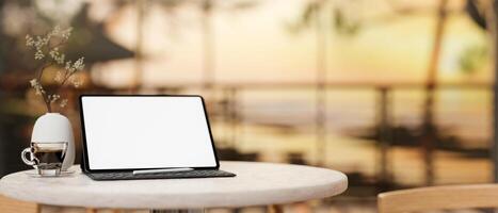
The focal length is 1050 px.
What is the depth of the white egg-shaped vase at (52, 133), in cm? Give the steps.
Endpoints: (62, 114), (62, 170)
Real size ≈ 12.1 cm
Size in the image = 170 - 114 = 56 px
Depth = focal length · real size / size in the image = 1050 · 12.1 / 56 = 226.9 cm
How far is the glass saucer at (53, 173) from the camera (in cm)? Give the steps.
Endpoints: (26, 173), (74, 173)
Real size ≈ 10.4 cm
Size in the image = 74 - 26 = 48 px
Depth = focal length · real size / size in the image = 1050 · 10.4 / 48 = 227.5 cm
